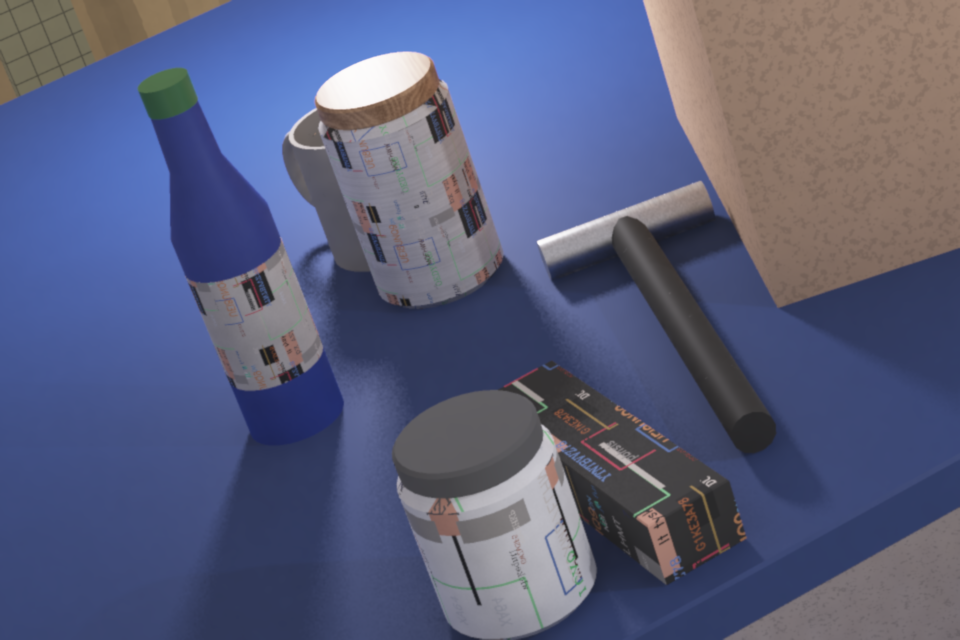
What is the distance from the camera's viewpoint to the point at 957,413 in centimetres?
122.5

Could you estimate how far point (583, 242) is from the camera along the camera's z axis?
57.96 inches

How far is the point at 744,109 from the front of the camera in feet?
4.314

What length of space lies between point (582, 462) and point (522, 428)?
9.3cm

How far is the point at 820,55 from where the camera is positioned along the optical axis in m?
1.306

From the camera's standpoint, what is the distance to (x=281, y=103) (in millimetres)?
1887

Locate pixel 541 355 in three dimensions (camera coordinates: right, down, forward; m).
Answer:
(0.037, 0.021, 1.409)

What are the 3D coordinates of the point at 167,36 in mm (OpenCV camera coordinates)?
(-279, -253, 2111)

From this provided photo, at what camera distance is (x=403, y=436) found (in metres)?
1.165

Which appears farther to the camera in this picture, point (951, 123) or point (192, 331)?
point (192, 331)

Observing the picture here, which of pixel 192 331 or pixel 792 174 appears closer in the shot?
pixel 792 174

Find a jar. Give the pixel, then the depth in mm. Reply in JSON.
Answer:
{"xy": [408, 180], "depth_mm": 1455}

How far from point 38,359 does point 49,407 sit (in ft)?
0.252

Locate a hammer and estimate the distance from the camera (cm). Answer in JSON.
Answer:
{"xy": [669, 299], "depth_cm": 136.8}

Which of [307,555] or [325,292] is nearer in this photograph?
[307,555]

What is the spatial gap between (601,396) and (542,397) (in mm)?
36

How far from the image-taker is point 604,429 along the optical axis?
1243 millimetres

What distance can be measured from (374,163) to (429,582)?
0.319 meters

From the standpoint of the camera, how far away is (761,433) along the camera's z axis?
1.243 m
